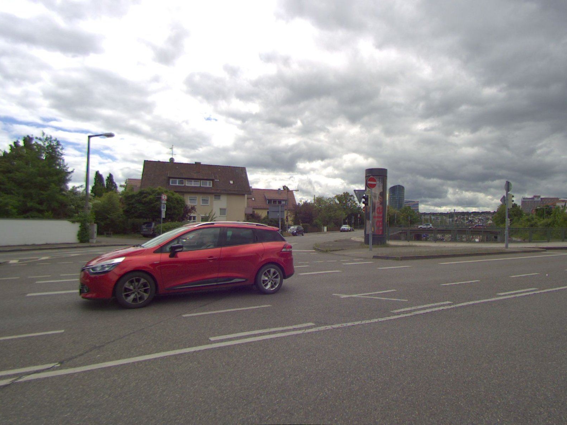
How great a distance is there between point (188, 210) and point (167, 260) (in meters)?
39.0

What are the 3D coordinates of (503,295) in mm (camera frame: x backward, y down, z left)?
(-6789, 1590, -4380)

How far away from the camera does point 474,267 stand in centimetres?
1146

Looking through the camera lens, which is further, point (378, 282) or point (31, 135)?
point (31, 135)

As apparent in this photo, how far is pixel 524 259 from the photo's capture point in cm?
1419

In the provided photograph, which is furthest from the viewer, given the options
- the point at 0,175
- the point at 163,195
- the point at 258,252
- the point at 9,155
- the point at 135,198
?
the point at 135,198

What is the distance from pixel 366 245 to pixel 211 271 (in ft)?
50.9

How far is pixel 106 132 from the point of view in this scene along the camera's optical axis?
83.7 ft

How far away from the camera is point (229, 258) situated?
6932 millimetres

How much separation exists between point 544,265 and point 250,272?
11.2 meters

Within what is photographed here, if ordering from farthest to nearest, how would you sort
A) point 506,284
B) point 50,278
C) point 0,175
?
point 0,175
point 50,278
point 506,284

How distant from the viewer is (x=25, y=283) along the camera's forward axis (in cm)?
835

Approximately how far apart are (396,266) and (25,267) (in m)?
11.9

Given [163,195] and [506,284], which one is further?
[163,195]

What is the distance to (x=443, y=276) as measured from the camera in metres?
9.37

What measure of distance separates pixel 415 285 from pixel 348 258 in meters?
6.63

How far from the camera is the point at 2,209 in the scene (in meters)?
24.1

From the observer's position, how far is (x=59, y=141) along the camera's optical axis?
26006 millimetres

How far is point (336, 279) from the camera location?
8.88m

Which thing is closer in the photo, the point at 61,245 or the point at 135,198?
the point at 61,245

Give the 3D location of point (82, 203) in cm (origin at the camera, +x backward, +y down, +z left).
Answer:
(-2682, -61, 1513)

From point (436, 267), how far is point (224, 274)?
7678 millimetres

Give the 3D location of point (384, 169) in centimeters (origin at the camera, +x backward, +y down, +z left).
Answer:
(-2249, -271, -656)
